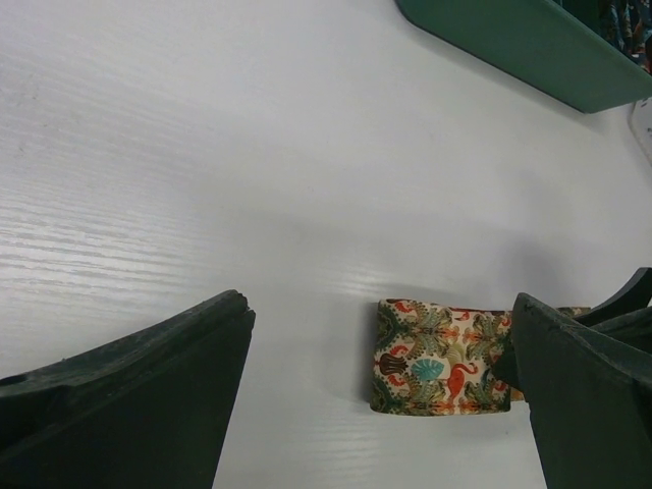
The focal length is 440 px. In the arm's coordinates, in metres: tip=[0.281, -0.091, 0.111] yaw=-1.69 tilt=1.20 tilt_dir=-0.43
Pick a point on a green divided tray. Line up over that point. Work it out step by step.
Green divided tray: pixel (532, 36)
Where the gripper would land: (263, 312)
Error right in the picture ≈ 0.173 m
Error up in the picture ≈ 0.211 m
Picture right, in the arm's axes = (cos(yaw), sin(yaw)) = (cos(-1.69), sin(-1.69)) = (-0.119, -0.993)
Picture up, in the arm's axes = (-sin(yaw), cos(yaw)) = (0.993, -0.119)
Move = error right × picture right + error up × picture up = 0.173 × (-0.119, -0.993) + 0.211 × (0.993, -0.119) = (0.189, -0.197) m
Target = tip + move = (0.281, -0.091) + (0.189, -0.197) = (0.470, -0.288) m
Length of the move = √(0.189² + (-0.197)²) = 0.273 m
Already lined up (within 0.02 m)? 0.273 ≥ 0.02, so no
